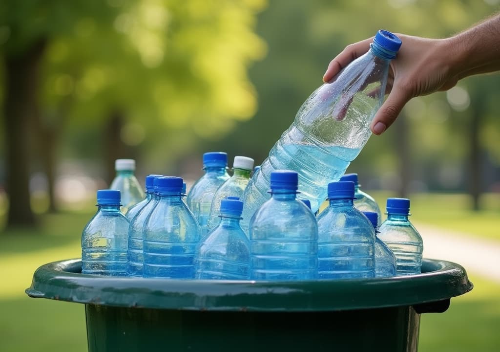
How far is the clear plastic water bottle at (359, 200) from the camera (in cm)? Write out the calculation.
Opposite edges: (344, 174), (380, 225)
Real size ≈ 25.0 cm
Size in pixels = √((380 - 344)² + (225 - 174)²) = 62 px
Focal length ≈ 670 px
Distance = focal length · real size / size in pixels = 670 · 25.0 / 62 = 270.2 cm
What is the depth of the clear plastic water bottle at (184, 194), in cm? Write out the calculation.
Opposite edges: (183, 182), (184, 203)
Real size ≈ 7.2 cm
Size in pixels = √((184 - 183)² + (203 - 182)²) = 21 px
Distance = focal length · real size / size in pixels = 670 · 7.2 / 21 = 229.7 cm
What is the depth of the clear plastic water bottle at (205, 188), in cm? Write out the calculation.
Opposite edges: (225, 152), (198, 222)
Real size ≈ 29.4 cm
Size in pixels = √((225 - 198)² + (222 - 152)²) = 75 px
Distance = focal length · real size / size in pixels = 670 · 29.4 / 75 = 262.6 cm
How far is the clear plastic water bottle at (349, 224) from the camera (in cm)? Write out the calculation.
Opposite edges: (344, 181), (344, 278)
Real size ≈ 28.9 cm
Size in pixels = 278 - 181 = 97 px
Distance = focal length · real size / size in pixels = 670 · 28.9 / 97 = 199.6 cm
